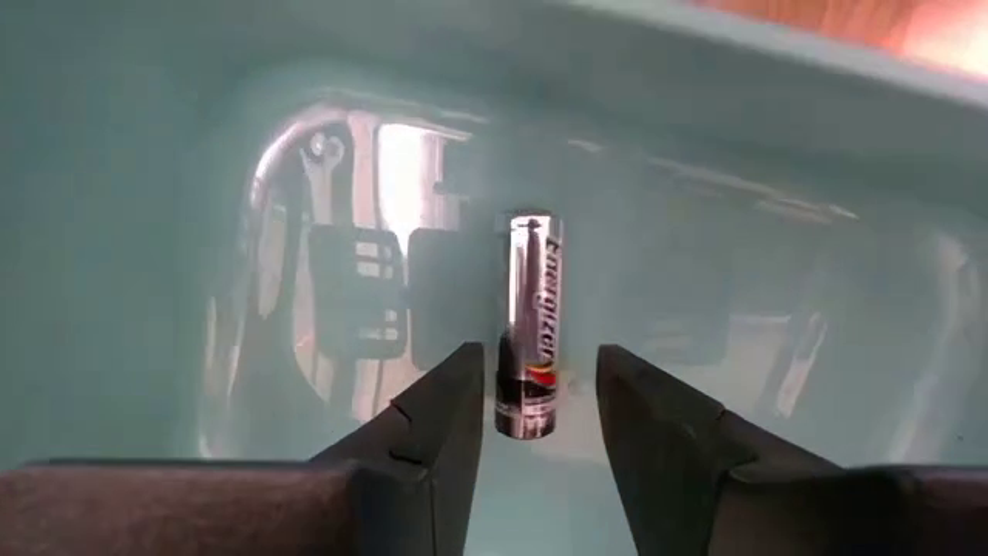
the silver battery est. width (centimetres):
1.2
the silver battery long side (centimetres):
5.1
